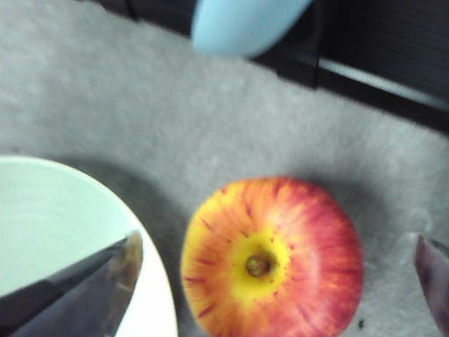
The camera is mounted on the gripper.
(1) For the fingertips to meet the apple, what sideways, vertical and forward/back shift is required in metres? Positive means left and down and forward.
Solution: [0.003, 0.007, 0.000]
